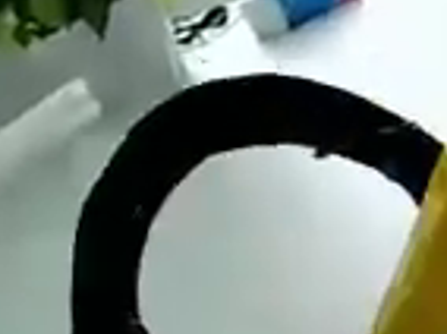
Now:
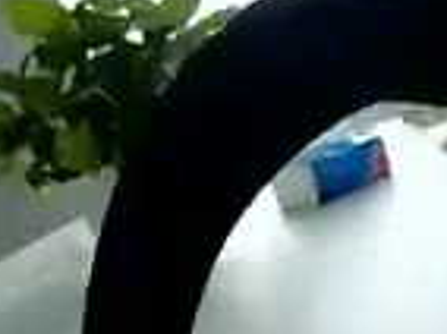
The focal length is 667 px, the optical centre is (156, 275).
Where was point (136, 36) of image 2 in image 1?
out of view
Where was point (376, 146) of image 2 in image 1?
out of view
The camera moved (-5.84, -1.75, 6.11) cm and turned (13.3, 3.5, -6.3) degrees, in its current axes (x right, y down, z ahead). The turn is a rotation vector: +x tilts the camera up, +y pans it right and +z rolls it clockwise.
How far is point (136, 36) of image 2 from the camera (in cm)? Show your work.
In image 1: out of view, so can't triangulate
Estimated depth ≈ 75.0 cm
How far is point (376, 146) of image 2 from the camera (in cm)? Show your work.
In image 1: out of view, so can't triangulate
Estimated depth ≈ 82.4 cm
